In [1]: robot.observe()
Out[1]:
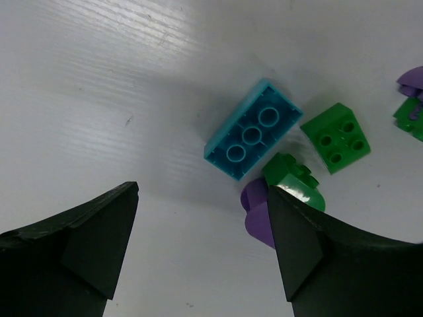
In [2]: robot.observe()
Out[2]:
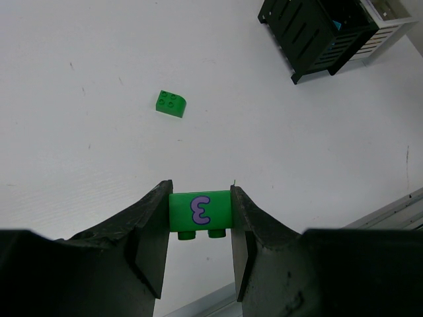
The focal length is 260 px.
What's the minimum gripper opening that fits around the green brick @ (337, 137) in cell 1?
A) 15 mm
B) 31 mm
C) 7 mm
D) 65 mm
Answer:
B
